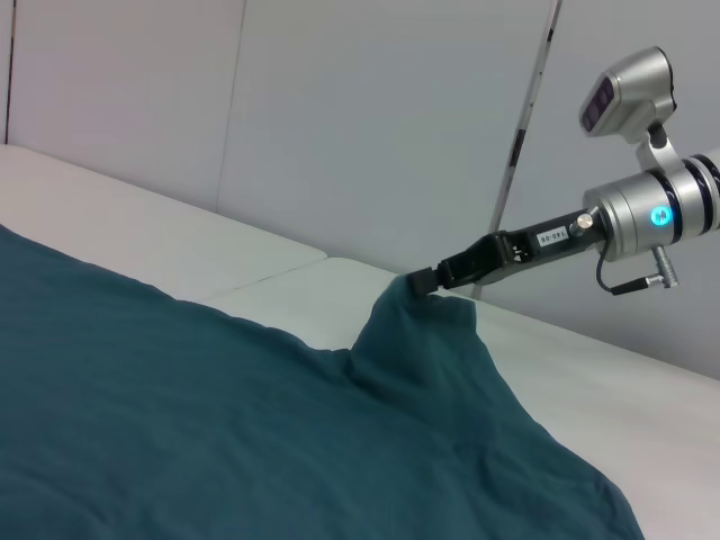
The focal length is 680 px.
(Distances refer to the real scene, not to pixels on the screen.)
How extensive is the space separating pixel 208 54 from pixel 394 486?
0.674 meters

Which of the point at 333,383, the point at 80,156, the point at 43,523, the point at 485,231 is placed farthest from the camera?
the point at 80,156

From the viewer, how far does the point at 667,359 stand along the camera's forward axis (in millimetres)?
739

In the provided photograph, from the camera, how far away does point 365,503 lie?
0.378 m

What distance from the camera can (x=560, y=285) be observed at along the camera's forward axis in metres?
0.768

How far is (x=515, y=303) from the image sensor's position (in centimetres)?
79.2

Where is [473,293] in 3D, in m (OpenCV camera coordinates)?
(0.142, 0.022, 0.808)

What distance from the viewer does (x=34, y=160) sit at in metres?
0.992

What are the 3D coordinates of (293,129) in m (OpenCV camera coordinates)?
(-0.075, -0.182, 0.862)

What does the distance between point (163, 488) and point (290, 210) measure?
568 millimetres

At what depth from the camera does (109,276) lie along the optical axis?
608mm

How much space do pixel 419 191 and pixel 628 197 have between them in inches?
13.65

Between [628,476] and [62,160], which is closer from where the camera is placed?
[628,476]

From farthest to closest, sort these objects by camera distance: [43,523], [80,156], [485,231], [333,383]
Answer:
[80,156] > [485,231] > [333,383] > [43,523]

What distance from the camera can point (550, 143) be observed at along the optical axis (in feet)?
2.427

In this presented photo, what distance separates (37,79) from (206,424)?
0.791m

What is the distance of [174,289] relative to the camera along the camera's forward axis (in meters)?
0.632

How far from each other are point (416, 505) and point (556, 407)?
0.216 metres

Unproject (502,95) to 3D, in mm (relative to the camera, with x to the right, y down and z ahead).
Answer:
(163, -195, 749)

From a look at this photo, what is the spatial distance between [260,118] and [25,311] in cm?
44.2

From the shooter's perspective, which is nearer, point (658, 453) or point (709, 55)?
point (658, 453)

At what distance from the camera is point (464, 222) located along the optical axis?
0.796 m
